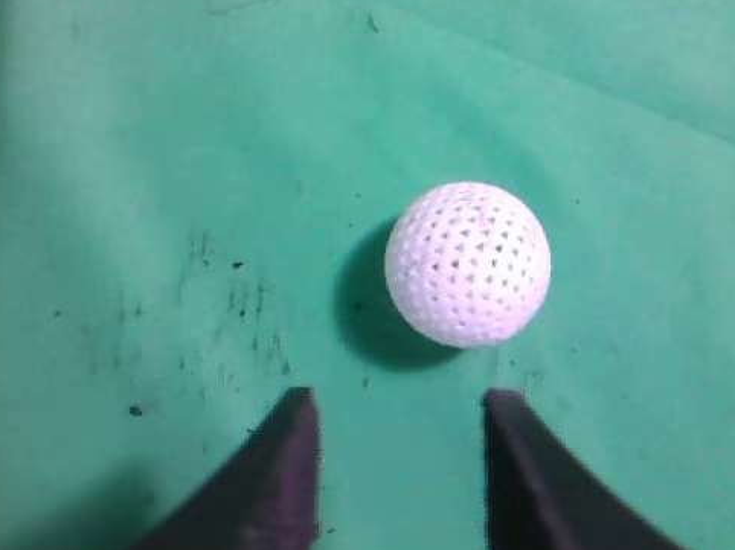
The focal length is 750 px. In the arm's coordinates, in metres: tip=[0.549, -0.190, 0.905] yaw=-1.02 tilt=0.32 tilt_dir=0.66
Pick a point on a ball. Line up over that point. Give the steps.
Ball: at (467, 265)
Going straight down, the gripper lands at: (398, 305)
Error right in the image ≈ 0.016 m
Error up in the image ≈ 0.011 m
Image right, in the arm's axes = (cos(yaw), sin(yaw)) = (cos(-1.02), sin(-1.02)) = (0.523, -0.852)
Image up, in the arm's axes = (-sin(yaw), cos(yaw)) = (0.852, 0.523)
Move = error right × image right + error up × image up = 0.016 × (0.523, -0.852) + 0.011 × (0.852, 0.523) = (0.018, -0.008) m
Target = tip + move = (0.549, -0.190) + (0.018, -0.008) = (0.567, -0.198) m
Length of the move = √(0.018² + (-0.008)²) = 0.01970 m
Lined up before the move (within 0.02 m)? 0.01970 < 0.02, so yes
